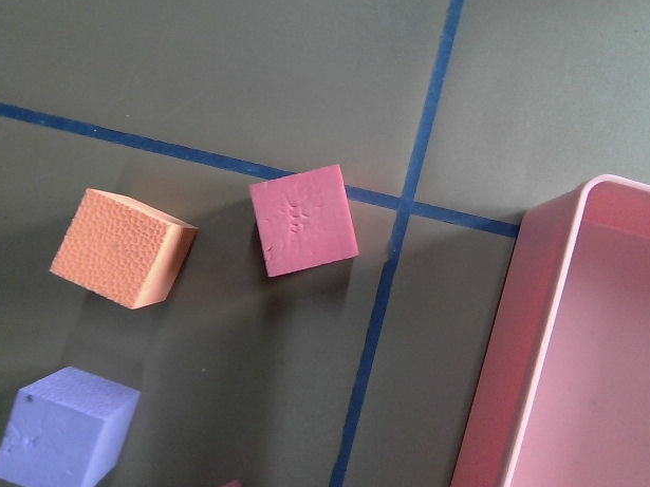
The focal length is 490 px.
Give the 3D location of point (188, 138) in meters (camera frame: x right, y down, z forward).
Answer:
(-0.104, -0.080, 0.375)

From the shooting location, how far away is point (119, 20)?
14.80 inches

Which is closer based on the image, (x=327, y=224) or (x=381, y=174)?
(x=327, y=224)

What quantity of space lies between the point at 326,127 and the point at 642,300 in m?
0.272

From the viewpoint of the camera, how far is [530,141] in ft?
1.211

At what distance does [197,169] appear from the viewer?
14.75 inches

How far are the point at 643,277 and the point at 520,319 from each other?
12.6 centimetres

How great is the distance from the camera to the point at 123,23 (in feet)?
1.234

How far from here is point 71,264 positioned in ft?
1.034

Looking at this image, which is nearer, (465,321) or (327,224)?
(327,224)

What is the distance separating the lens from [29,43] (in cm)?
37.7

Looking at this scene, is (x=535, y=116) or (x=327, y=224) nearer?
(x=327, y=224)

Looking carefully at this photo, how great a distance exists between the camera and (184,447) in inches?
14.75

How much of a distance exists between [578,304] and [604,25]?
21.3 cm

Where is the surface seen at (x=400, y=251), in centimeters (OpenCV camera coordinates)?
(5.7, 0.6, 37.1)

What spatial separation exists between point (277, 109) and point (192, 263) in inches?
5.30

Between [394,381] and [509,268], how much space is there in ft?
0.400

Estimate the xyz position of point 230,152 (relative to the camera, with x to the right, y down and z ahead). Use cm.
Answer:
(-7.2, -7.0, 37.4)

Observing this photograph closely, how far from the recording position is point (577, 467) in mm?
366

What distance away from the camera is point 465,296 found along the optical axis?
37.0 cm

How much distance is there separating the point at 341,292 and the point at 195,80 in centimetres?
19.7
